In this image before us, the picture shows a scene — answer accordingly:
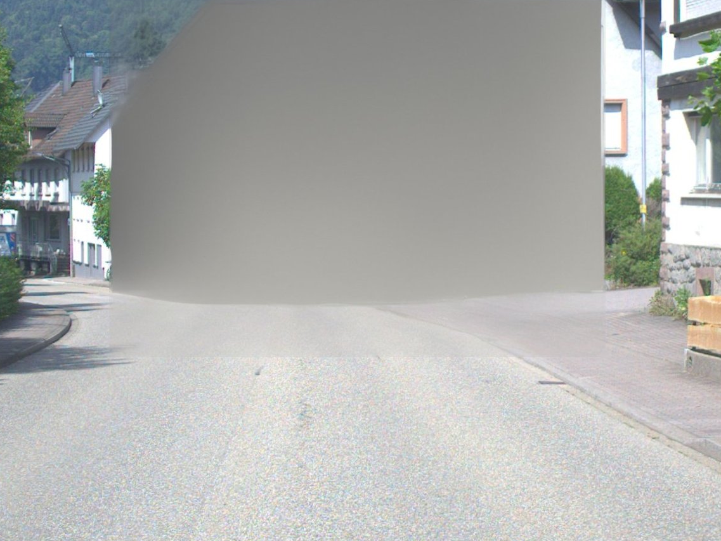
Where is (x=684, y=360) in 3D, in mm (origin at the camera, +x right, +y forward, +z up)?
(4058, 27238, -1121)

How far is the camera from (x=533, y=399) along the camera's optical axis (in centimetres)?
2256

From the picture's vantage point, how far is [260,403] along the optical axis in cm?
2112

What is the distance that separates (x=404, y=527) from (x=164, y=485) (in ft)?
8.40

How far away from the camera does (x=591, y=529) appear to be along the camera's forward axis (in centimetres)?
1209

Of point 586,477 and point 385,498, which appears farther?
point 586,477

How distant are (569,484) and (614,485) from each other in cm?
32

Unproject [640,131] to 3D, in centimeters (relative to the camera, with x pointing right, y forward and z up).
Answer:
(896, 6951, 442)

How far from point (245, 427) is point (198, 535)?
6.92 m

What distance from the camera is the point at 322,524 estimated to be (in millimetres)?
12077

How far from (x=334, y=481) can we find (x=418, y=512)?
1.82m

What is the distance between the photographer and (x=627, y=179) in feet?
211

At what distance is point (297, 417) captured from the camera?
1972cm

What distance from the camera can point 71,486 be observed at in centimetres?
1429

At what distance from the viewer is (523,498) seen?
531 inches

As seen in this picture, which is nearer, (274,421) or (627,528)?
(627,528)

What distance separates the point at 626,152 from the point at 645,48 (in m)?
3.36

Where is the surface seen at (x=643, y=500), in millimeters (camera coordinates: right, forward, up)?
(1766, 13557, -1424)

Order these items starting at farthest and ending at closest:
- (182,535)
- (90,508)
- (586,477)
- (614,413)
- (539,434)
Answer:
(614,413) > (539,434) > (586,477) > (90,508) > (182,535)

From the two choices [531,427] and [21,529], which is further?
[531,427]

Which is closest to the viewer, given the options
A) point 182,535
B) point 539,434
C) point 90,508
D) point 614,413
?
point 182,535

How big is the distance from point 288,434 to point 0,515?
16.8 feet

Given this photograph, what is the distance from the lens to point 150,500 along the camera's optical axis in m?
13.3
